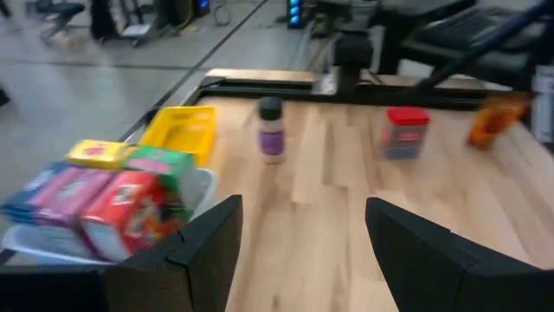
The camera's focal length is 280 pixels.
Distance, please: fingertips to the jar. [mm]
Approx. 358 millimeters
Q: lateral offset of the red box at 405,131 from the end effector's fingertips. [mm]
Right 201 millimeters
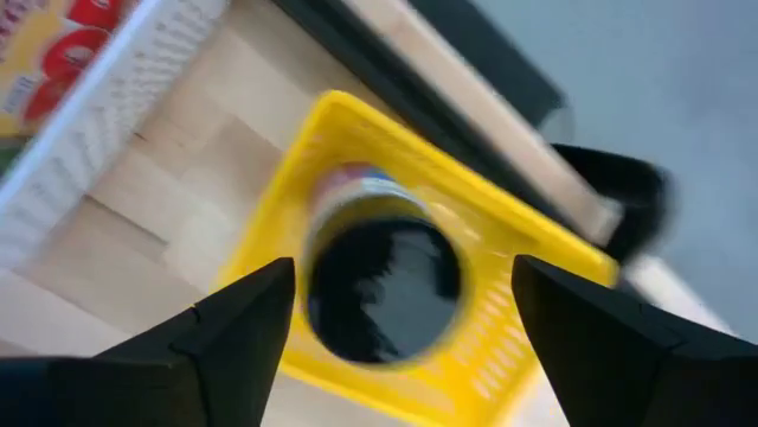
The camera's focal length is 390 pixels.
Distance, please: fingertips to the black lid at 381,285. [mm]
Approx. 17 millimeters
